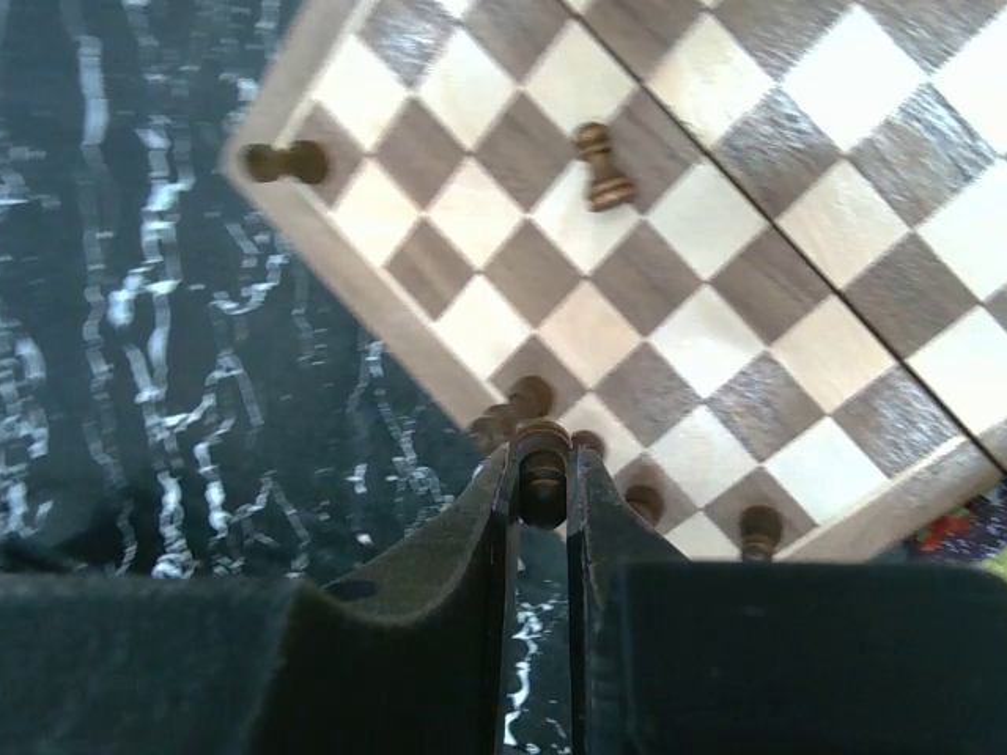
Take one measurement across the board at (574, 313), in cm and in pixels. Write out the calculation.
Physical size: about 14.1 cm
Edges: (458, 422), (725, 173)
Apparent size = sqrt((725 - 458)^2 + (422 - 173)^2) = 365 px
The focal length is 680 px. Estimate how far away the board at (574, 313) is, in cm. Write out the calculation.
Depth = focal length * physical size / apparent size = 680 * 14.1 / 365 = 26.3 cm
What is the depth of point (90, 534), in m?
0.425
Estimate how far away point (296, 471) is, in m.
0.353
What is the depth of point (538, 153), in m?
0.237
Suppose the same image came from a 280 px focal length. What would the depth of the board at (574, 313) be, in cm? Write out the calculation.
Depth = focal length * physical size / apparent size = 280 * 14.1 / 365 = 10.8 cm
